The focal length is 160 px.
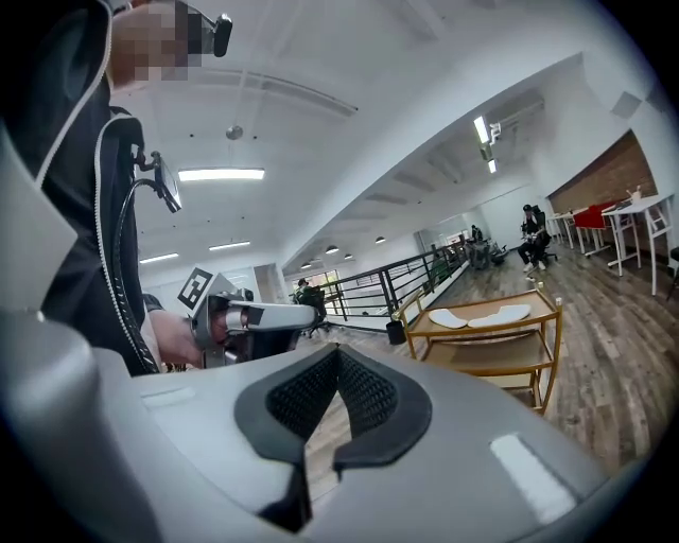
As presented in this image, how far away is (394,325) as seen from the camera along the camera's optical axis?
200.6 cm

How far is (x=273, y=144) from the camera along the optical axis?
2.367 m

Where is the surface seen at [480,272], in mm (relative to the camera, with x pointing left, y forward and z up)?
(-3900, 3639, -206)

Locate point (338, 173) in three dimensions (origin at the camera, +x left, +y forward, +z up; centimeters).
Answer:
(2.5, 263.8, 163.4)

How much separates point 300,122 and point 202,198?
2.874 meters

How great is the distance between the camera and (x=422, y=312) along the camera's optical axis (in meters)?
0.878

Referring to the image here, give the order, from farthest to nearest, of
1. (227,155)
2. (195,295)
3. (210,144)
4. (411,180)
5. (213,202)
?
(411,180) > (213,202) > (227,155) > (210,144) > (195,295)

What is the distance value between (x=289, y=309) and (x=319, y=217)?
334.4 cm

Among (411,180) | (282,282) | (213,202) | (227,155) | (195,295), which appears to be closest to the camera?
(195,295)

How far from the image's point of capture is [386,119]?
1646 millimetres

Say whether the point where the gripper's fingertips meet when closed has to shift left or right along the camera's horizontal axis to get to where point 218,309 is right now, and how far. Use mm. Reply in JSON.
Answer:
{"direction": "left", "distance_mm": 141}

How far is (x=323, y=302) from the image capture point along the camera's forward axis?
10.590ft

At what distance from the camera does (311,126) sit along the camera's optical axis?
223.0 cm

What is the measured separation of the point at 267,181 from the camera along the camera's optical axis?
10.858ft

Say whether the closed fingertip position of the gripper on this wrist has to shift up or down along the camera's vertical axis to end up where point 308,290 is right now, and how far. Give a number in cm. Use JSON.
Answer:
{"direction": "down", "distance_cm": 45.8}

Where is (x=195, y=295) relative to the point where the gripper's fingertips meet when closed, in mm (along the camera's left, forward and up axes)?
(170, 49, 15)

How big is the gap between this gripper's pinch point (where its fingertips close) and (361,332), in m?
2.834

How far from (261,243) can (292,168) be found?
3.385 m

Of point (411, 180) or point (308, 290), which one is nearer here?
point (308, 290)

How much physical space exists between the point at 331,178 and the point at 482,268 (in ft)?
15.626

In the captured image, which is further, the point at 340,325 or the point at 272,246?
the point at 272,246

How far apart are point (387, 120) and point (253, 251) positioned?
5562 millimetres

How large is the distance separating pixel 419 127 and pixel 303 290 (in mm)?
3191

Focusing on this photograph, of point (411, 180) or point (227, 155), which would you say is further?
point (411, 180)

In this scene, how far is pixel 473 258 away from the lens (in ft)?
12.943

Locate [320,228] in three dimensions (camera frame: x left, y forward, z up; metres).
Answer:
(0.411, 3.328, 0.767)

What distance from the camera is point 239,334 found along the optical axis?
6.55 inches
